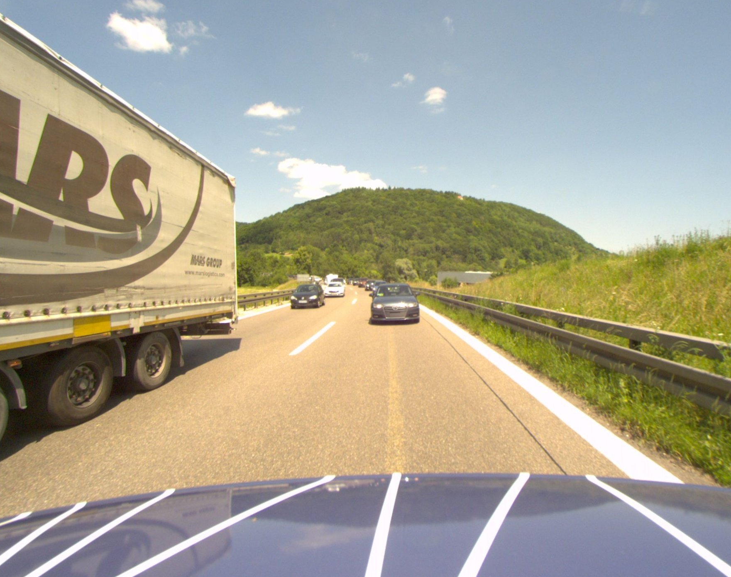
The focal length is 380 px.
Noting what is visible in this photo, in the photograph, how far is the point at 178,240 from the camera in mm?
6435

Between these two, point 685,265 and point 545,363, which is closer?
point 545,363

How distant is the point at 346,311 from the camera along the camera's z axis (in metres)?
20.5

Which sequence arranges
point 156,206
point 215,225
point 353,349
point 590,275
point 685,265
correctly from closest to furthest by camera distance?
point 156,206 < point 215,225 < point 353,349 < point 685,265 < point 590,275

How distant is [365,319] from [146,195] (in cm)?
1107

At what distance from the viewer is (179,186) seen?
261 inches

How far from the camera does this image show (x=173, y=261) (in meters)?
6.36

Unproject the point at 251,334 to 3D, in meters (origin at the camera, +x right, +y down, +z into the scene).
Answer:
(-3.65, 1.49, 12.76)

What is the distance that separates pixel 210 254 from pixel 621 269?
12.8 m

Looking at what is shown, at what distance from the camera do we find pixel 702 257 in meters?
10.1

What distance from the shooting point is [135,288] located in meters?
5.43

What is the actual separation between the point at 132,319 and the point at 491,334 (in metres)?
7.14

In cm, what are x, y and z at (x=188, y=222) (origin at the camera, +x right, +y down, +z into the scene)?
(-306, -115, 694)

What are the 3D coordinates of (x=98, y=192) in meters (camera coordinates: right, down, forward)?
(-3.14, -1.14, 4.79)

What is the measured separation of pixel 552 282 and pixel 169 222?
1781 centimetres

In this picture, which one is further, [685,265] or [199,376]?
[685,265]

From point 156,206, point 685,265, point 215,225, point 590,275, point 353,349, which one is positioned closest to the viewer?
point 156,206

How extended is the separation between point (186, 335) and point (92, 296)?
2.49 m

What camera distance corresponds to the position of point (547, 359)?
5.50m

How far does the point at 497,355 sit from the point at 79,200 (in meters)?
7.11

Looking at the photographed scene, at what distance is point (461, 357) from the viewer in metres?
7.63

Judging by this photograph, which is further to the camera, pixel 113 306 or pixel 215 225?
pixel 215 225

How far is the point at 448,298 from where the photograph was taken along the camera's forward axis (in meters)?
16.8
